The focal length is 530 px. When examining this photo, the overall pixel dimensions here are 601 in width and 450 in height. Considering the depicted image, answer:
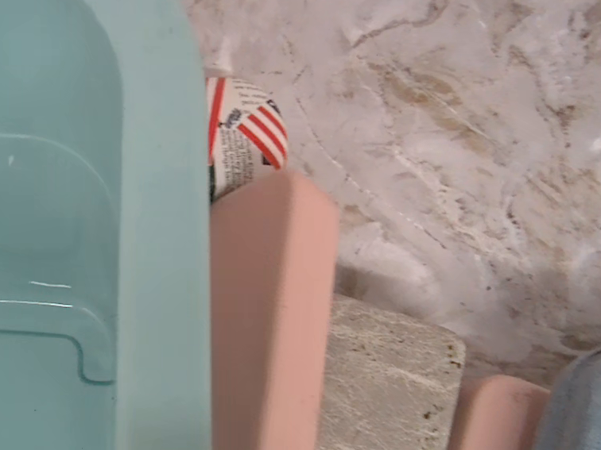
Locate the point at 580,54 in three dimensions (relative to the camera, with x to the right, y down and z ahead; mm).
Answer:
(132, -76, 334)

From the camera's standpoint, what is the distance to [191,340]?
2.74 inches

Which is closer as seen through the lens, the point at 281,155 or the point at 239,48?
the point at 281,155

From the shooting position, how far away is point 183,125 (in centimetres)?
8.1

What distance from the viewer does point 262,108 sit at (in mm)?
246

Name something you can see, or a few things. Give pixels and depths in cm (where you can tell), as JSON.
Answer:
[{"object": "pink glasses case", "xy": [265, 429]}, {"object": "teal storage tub", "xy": [157, 183], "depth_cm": 7.7}, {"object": "flag-printed newsprint case", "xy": [250, 133], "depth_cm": 24.0}]

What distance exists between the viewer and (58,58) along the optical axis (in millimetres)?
96

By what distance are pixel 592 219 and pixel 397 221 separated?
0.301ft

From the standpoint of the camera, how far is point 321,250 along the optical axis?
0.198m

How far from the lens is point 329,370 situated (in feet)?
0.695

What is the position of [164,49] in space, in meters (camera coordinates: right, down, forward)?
(-0.022, -0.026, 0.086)

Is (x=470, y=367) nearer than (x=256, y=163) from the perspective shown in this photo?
No

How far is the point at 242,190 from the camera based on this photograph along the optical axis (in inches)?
8.91

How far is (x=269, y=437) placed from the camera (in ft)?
0.559

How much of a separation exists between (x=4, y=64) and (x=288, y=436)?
133mm

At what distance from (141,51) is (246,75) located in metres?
0.209

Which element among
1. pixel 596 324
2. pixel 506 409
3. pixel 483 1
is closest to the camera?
pixel 506 409

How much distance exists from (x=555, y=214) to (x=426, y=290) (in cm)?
7.3
